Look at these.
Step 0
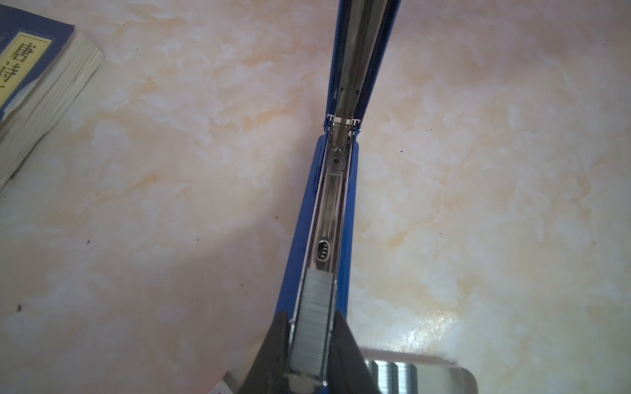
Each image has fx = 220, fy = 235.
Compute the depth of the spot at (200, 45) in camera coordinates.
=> Around 185 mm.
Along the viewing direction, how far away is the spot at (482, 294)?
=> 167 mm.
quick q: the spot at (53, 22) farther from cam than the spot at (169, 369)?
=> Yep.
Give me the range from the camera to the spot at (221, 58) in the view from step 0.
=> 184 mm from the camera.
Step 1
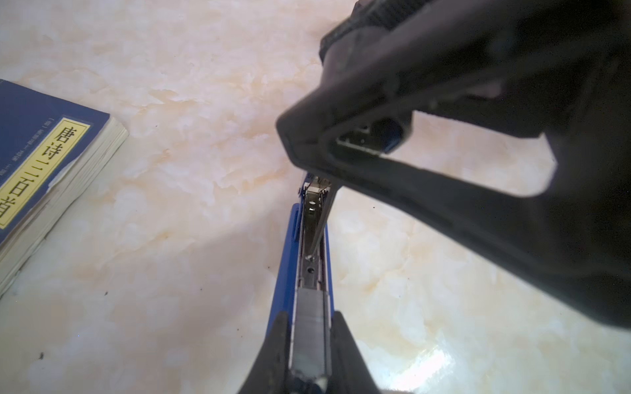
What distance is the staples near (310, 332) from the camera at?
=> About 77 mm.
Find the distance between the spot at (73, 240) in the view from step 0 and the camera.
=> Maybe 138 mm.
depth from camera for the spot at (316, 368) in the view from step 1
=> It's roughly 64 mm from the lens.
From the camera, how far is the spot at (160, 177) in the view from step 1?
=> Its depth is about 199 mm.
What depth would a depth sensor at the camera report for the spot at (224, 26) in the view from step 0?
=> Roughly 192 mm from the viewpoint.
